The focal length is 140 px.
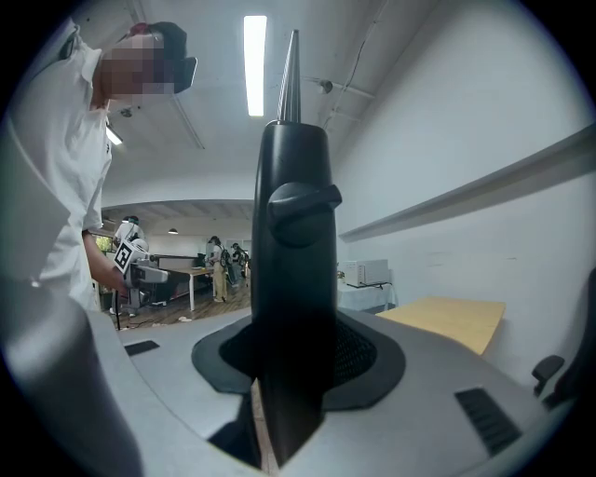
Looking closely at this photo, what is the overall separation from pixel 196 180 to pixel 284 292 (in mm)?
3575

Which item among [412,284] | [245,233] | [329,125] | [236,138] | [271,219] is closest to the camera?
[271,219]

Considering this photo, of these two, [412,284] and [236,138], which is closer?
[412,284]

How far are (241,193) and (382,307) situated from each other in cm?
302.9

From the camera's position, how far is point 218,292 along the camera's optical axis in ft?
9.925

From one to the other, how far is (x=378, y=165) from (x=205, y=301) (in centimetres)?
427.5

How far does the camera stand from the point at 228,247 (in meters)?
5.211

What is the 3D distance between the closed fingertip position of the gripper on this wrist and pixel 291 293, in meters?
0.046

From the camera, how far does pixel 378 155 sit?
4.955 feet

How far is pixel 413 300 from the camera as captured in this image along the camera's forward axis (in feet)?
3.691

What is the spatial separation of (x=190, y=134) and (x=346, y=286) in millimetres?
3894

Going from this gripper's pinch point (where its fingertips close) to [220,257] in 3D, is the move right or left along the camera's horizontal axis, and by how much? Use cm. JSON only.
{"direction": "left", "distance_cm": 198.1}

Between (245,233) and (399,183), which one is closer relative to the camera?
(399,183)

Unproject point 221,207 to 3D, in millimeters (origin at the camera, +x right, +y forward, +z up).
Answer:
(-2801, 4586, 1074)

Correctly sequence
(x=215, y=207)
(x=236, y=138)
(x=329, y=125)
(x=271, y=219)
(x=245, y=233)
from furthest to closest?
(x=245, y=233) > (x=215, y=207) > (x=236, y=138) > (x=329, y=125) > (x=271, y=219)

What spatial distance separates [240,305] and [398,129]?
3966mm

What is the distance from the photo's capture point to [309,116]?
2.016 m

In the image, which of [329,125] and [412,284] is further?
[329,125]

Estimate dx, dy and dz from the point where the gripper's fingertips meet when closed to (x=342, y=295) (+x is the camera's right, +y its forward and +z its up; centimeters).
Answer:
(40.9, 113.0, -49.9)

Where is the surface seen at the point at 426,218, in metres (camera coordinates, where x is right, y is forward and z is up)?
(1.178, 1.042, 0.176)

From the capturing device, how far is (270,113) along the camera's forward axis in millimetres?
1921

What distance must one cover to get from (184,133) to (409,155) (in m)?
3.822

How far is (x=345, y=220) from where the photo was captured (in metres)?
2.493

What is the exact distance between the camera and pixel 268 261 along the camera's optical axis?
70mm

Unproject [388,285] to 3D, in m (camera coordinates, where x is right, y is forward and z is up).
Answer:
(0.993, 1.366, -0.538)

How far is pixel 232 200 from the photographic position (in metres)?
2.729

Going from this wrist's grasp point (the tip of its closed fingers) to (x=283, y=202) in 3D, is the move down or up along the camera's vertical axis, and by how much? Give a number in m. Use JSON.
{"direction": "up", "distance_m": 0.070}
